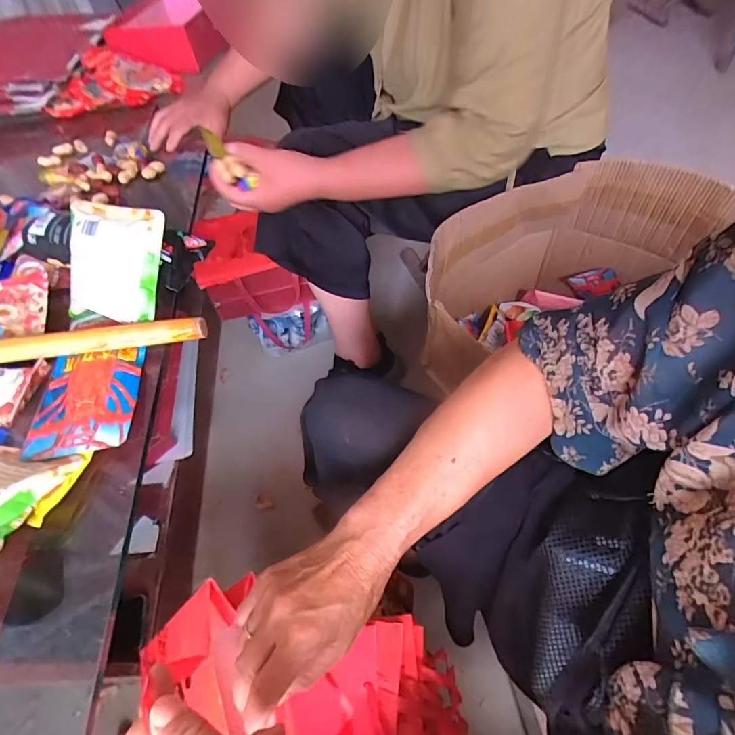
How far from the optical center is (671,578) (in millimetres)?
264

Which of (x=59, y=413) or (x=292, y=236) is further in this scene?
(x=292, y=236)

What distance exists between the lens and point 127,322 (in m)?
0.485

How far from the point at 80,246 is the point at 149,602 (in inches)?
21.22

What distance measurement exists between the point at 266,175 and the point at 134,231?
169 millimetres

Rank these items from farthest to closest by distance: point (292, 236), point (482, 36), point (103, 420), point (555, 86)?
point (292, 236)
point (555, 86)
point (482, 36)
point (103, 420)

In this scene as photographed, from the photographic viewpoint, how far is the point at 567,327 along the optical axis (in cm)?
32.2

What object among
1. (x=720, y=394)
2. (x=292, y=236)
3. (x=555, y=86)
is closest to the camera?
(x=720, y=394)

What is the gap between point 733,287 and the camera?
0.224 m

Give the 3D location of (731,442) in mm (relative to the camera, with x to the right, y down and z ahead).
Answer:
(206, 43, 241)

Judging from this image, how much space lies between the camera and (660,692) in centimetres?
24.6

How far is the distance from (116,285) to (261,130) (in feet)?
3.013

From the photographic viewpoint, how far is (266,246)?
0.744 metres

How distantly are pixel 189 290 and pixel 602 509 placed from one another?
2.980ft

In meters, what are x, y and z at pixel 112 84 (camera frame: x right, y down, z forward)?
(-0.499, -0.551, 0.829)

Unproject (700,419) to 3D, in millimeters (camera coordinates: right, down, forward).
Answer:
(200, 31, 256)

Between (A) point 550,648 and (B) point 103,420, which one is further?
(B) point 103,420

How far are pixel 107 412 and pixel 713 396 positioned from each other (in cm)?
49.6

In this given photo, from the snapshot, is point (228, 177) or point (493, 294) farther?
point (493, 294)

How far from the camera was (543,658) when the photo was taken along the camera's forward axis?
0.345m

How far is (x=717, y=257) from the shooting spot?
0.238 metres

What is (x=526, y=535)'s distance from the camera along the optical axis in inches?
14.17

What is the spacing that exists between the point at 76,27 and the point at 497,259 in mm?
1055
